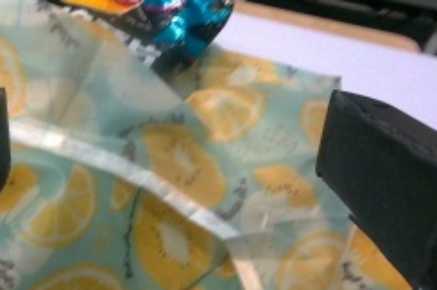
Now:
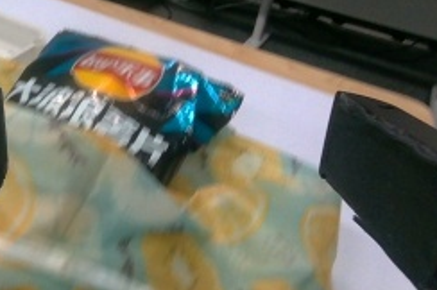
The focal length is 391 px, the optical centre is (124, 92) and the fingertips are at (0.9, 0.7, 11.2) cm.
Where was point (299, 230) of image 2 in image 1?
[299, 120]
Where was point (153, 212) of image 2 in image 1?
[151, 101]
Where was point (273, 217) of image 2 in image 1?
[271, 111]
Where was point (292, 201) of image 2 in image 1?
[290, 96]
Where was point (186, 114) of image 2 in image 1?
[176, 26]
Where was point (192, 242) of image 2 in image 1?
[192, 139]
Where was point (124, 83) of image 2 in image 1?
out of view
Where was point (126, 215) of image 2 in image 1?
[124, 105]
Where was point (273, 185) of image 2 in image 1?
[269, 85]
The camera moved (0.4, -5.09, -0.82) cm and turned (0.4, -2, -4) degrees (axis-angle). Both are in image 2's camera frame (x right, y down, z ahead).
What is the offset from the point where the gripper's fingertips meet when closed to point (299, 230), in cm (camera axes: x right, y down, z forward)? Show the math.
Match in image 1: (299, 120)
Lens distortion: small
Corrected for the turn = (299, 120) rotated by (-0.4, 2, 4) degrees = (313, 136)
Parallax in y = 136 - 230 = -94 px
Pixels from centre = 136 - 92 = 44 px
Depth = (focal length × move down - pixels from centre × move ahead) / parallax = (391 × (-5.09) - 44 × (-0.82)) / (-94) = (-1990.19 - (-36.08)) / (-94) = -1954.11 / (-94) = 20.8 cm
Right of the camera = (x - centre x) × depth / focal length = (299 - 124) × 20.8 / 391 = 9.3 cm
Down from the camera = (y - centre y) × depth / focal length = (230 - 92) × 20.8 / 391 = 7.3 cm
From the fingertips = (right, down, depth) - fingertips = (9.3, 7.3, 20.8) - (0.9, 0.7, 11.2) = (8.4, 6.6, 9.6) cm
Is that point where the fingertips would close? no
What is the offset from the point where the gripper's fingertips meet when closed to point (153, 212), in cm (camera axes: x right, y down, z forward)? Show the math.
Match in image 1: (151, 101)
Lens distortion: small
Corrected for the turn = (151, 101) rotated by (-0.4, 2, 4) degrees = (164, 106)
Parallax in y = 106 - 212 = -106 px
Pixels from centre = 106 - 92 = 14 px
Depth = (focal length × move down - pixels from centre × move ahead) / parallax = (391 × (-5.09) - 14 × (-0.82)) / (-106) = (-1990.19 - (-11.48)) / (-106) = -1978.71 / (-106) = 18.7 cm
Right of the camera = (x - centre x) × depth / focal length = (153 - 124) × 18.7 / 391 = 1.4 cm
Down from the camera = (y - centre y) × depth / focal length = (212 - 92) × 18.7 / 391 = 5.7 cm
From the fingertips = (right, down, depth) - fingertips = (1.4, 5.7, 18.7) - (0.9, 0.7, 11.2) = (0.5, 5.0, 7.5) cm
Is that point where the fingertips would close? no
